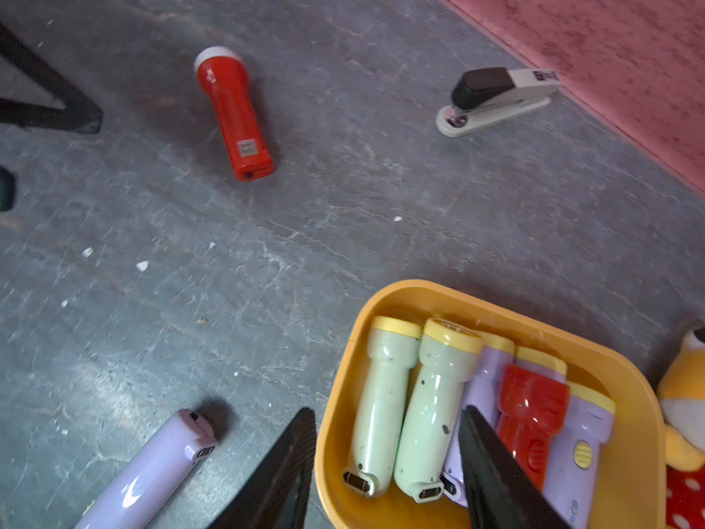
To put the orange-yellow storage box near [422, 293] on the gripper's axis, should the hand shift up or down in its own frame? down
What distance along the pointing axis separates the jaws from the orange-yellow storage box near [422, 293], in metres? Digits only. 0.136
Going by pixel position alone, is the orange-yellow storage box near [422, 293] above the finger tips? yes
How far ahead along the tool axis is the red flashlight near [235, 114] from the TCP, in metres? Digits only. 0.249
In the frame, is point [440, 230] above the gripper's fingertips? yes
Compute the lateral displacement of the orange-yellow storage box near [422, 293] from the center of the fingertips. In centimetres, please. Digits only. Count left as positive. -3.0
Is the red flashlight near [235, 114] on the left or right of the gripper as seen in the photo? left
